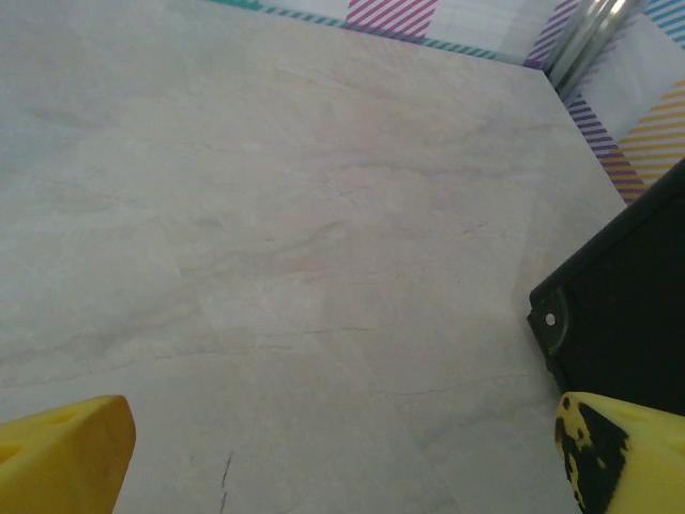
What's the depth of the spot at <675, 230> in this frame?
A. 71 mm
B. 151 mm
B.
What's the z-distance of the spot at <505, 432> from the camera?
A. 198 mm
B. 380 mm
A.
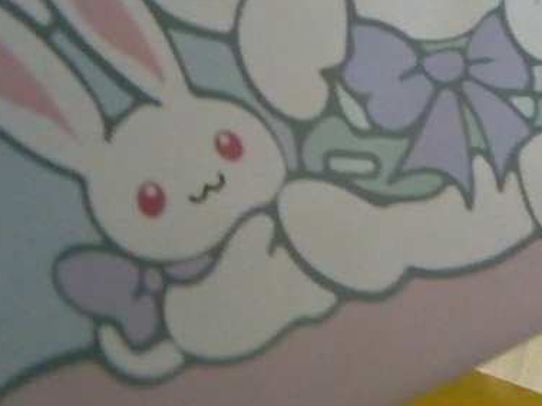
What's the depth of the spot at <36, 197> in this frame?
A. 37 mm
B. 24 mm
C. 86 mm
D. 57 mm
A.
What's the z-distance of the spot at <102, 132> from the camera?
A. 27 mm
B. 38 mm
B.
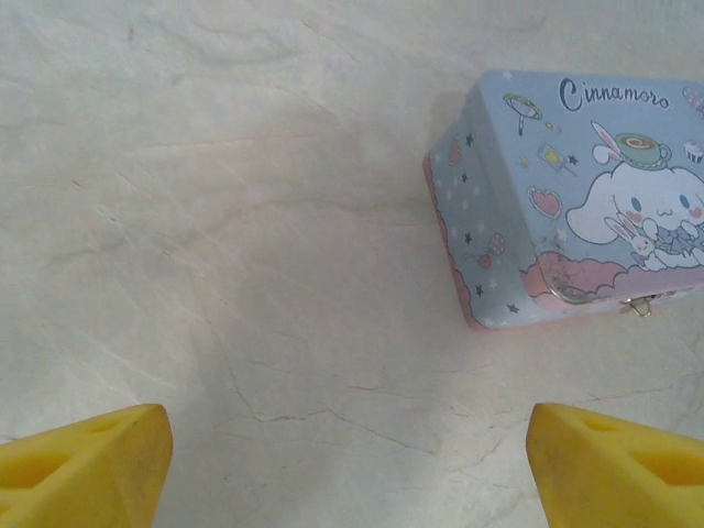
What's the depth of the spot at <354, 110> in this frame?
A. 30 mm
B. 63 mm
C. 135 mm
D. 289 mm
D.
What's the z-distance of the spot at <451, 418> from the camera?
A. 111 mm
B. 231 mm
B.
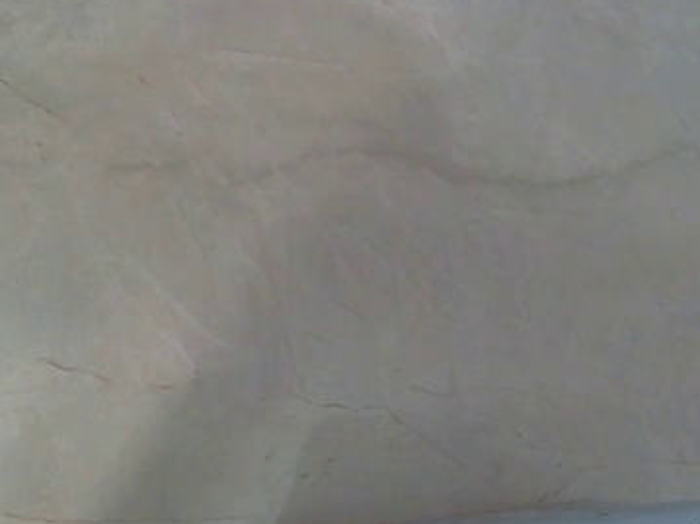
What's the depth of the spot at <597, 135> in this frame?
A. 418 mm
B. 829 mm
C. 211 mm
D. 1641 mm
A.
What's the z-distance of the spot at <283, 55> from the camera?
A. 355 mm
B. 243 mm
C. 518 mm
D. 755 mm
A.
